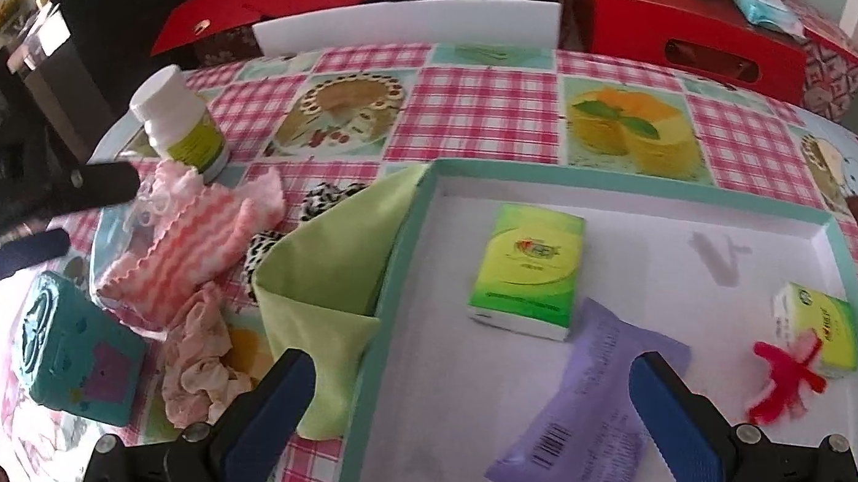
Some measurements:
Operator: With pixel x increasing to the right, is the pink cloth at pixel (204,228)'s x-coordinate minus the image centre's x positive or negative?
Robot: negative
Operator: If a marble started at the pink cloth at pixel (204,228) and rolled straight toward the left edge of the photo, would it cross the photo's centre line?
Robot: no
